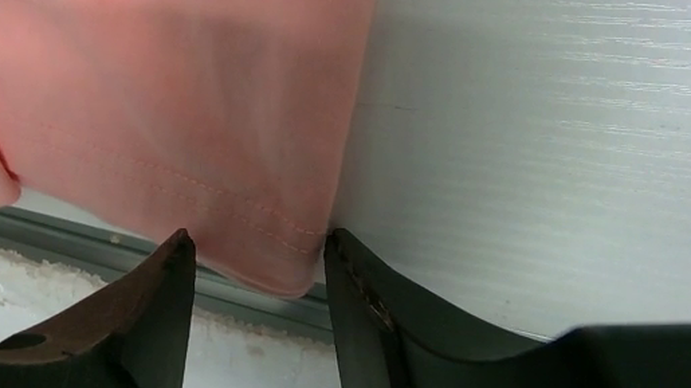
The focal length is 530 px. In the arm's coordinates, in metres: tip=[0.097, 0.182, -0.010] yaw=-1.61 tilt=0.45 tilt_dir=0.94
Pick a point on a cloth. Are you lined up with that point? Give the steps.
Cloth: pixel (114, 22)
Going straight down, the gripper lands at: (261, 239)
Error right in the image ≈ -0.036 m
Error up in the image ≈ 0.060 m
Image right, in the arm's axes = (cos(yaw), sin(yaw)) = (cos(-1.61), sin(-1.61)) = (-0.039, -0.999)
Image up, in the arm's axes = (-sin(yaw), cos(yaw)) = (0.999, -0.039)
Move = error right · image right + error up · image up = -0.036 · (-0.039, -0.999) + 0.060 · (0.999, -0.039) = (0.061, 0.034) m
Goal = tip + move = (0.097, 0.182) + (0.061, 0.034) = (0.158, 0.216) m
Length of the move = √(0.061² + 0.034²) = 0.070 m
Lined up (within 0.02 m)? 0.070 ≥ 0.02, so no
